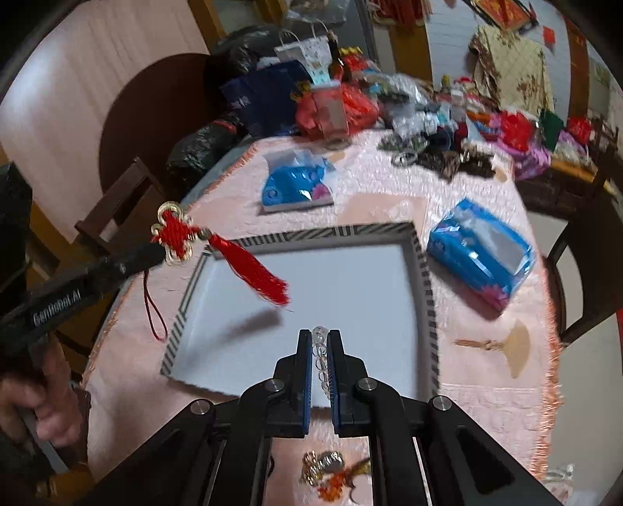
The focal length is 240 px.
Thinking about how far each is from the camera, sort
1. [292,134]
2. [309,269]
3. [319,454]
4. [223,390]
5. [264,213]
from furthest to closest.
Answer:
[292,134]
[264,213]
[309,269]
[223,390]
[319,454]

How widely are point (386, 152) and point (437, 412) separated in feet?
1.818

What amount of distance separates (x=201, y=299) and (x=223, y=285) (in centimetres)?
4.5

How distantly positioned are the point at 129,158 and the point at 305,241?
997mm

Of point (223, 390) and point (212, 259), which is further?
point (212, 259)

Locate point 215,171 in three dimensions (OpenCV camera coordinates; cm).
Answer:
(-31.3, -33.6, 67.1)

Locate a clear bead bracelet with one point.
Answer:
[320, 352]

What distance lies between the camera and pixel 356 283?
303 millimetres

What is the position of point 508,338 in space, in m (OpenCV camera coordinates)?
(0.228, 0.074, 0.205)

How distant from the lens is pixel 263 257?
37.0 centimetres

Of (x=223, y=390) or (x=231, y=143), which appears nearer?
(x=223, y=390)

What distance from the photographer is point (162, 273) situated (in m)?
0.430

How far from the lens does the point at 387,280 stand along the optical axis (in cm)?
29.4

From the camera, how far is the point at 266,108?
0.637 meters

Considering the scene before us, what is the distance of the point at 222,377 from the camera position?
0.887 ft

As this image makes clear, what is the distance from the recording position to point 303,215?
0.413 meters

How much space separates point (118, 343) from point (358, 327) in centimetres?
46.3

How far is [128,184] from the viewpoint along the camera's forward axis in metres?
0.683
